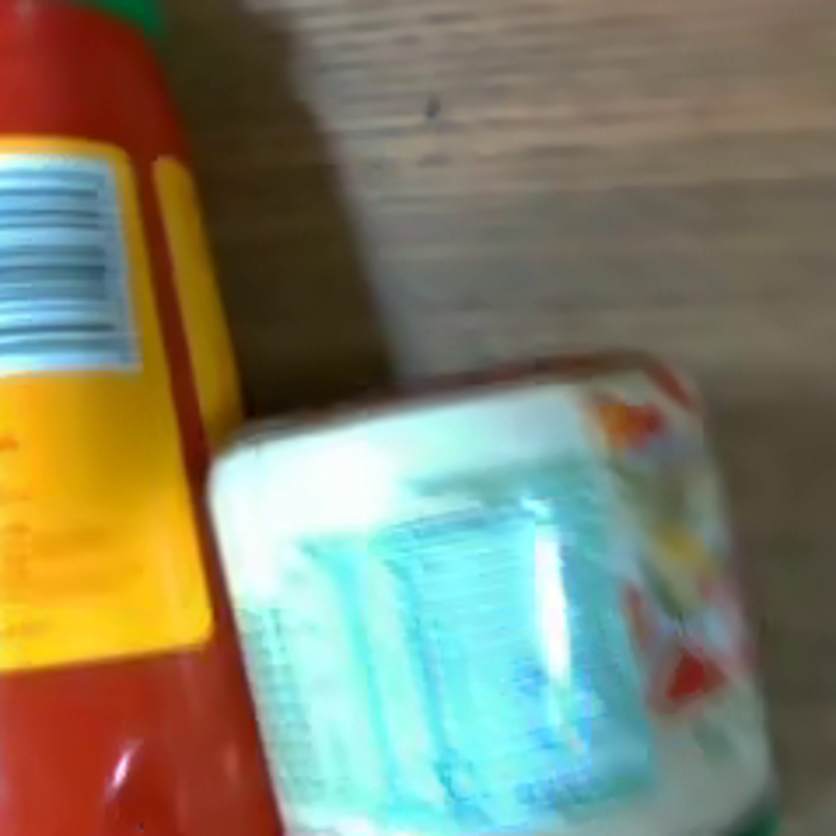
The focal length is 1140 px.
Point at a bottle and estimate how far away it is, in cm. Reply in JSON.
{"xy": [487, 603], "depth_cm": 12.4}
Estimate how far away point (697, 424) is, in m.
0.138
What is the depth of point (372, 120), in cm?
18.5
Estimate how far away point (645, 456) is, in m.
0.129
